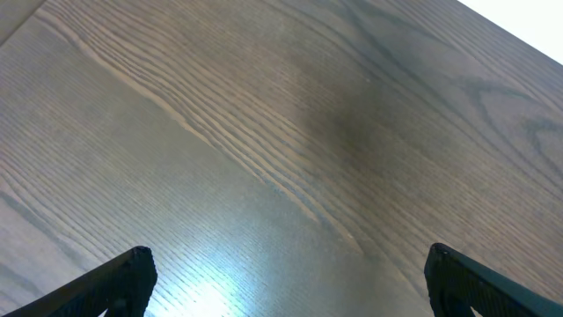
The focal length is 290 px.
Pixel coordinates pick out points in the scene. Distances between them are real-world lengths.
- distance from the spot at pixel (508,246) to the spot at pixel (308,247): 237 mm
- range to the spot at pixel (304,162): 338 mm
- the spot at pixel (118,275) distance from lens: 77 mm
